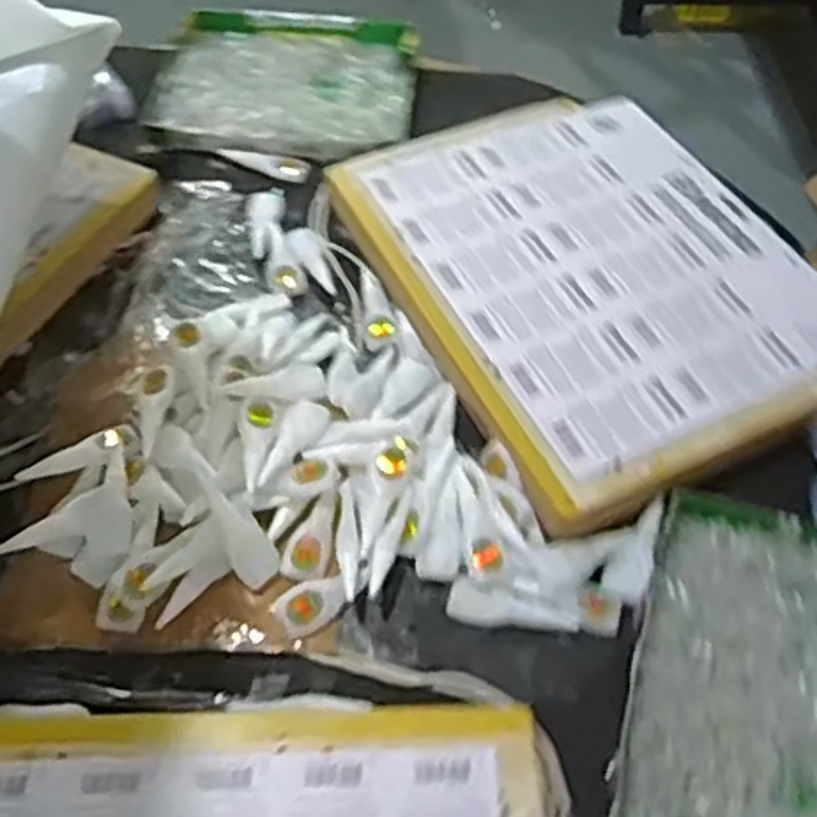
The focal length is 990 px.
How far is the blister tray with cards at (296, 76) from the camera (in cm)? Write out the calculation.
Opposite edges: (155, 76), (414, 103)
True span ≈ 27.7 cm
Span in pixels = √((414 − 155)² + (103 − 76)²) = 260 px
Depth = focal length × true span / span in pixels = 990 × 27.7 / 260 = 105.5 cm
